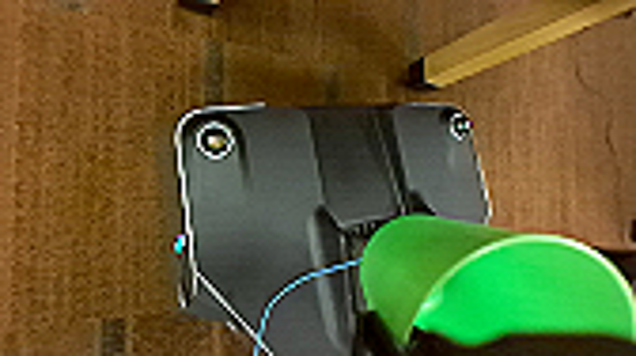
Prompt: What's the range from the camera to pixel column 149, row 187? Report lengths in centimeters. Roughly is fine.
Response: It's 74 centimeters away.

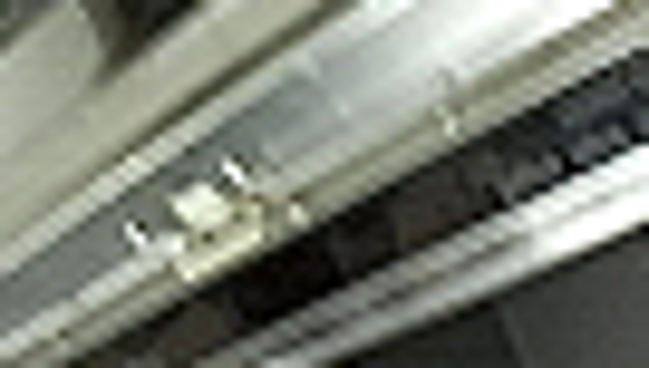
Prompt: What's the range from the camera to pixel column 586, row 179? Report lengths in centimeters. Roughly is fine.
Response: It's 22 centimeters away.

